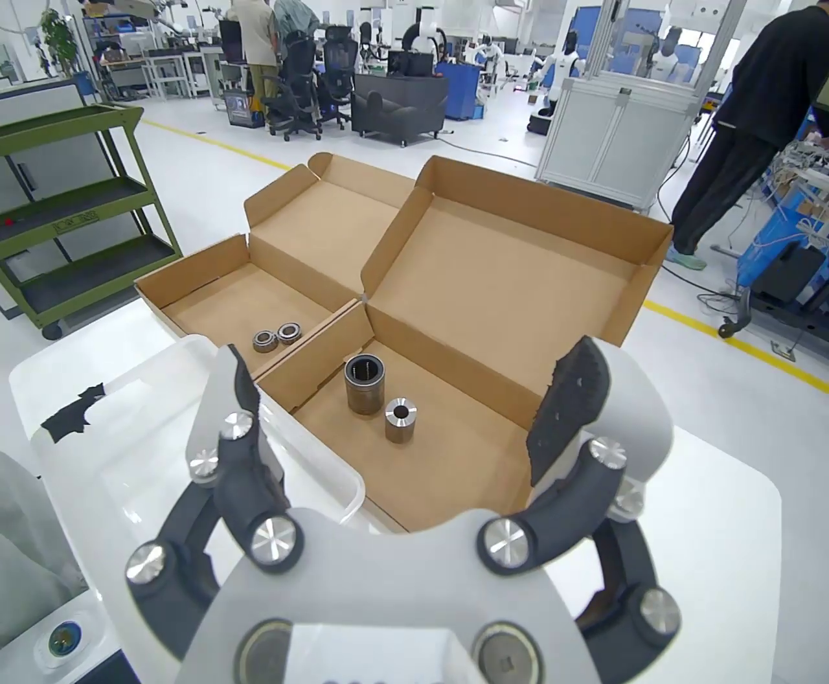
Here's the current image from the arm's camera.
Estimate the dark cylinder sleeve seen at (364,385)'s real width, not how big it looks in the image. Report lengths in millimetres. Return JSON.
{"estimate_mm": 47}
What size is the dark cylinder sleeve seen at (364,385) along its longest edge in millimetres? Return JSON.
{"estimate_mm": 82}
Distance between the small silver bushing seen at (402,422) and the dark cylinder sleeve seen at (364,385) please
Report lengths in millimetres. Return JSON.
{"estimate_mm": 62}
